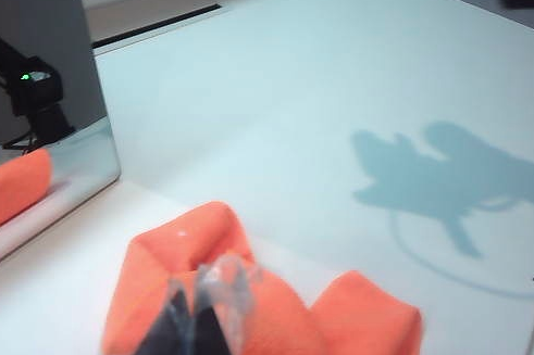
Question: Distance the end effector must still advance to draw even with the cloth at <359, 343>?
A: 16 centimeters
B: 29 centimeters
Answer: A

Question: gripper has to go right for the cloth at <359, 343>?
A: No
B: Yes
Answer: B

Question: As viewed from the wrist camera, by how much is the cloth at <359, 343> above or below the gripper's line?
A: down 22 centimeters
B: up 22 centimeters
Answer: A

